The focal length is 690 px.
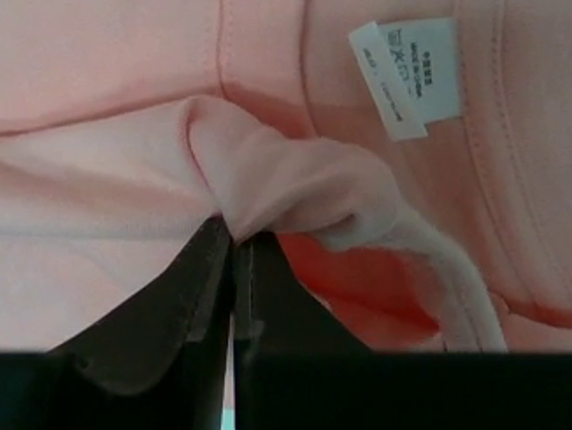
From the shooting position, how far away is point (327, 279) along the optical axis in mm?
158

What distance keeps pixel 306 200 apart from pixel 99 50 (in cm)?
6.7

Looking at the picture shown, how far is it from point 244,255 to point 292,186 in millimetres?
18

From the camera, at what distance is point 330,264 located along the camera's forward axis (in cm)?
15.7

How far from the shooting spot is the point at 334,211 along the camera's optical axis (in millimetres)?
136

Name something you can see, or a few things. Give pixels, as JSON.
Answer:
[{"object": "neck label", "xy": [406, 76]}]

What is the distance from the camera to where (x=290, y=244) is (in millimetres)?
154

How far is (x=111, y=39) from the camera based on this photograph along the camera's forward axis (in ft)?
0.529

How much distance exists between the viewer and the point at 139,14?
15.6 cm

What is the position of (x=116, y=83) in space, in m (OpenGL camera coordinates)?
(-0.041, 0.032, -0.166)

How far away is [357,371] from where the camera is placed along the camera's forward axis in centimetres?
3.4

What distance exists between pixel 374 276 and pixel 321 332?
72 mm

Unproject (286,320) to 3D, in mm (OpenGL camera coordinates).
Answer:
(0, -14, -92)

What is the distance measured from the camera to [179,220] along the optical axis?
0.520ft

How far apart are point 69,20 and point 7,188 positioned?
0.045 meters
